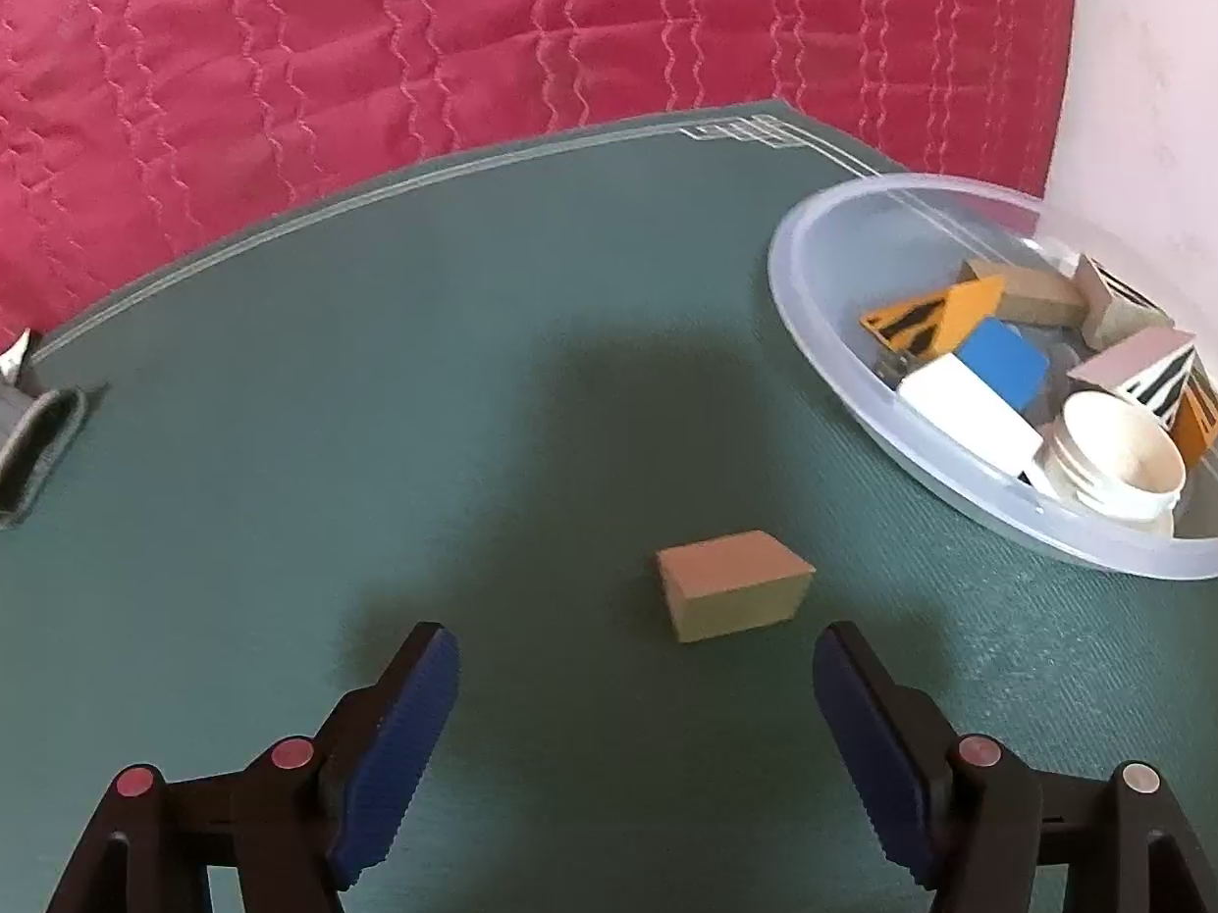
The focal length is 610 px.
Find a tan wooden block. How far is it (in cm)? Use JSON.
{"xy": [735, 599], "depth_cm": 13.3}
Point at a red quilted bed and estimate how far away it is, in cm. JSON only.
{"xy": [441, 25], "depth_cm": 31.1}
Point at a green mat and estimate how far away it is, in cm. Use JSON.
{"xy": [441, 467], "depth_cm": 18.3}
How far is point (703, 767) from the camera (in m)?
0.12
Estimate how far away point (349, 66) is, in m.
0.30
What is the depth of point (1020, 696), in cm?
12.4
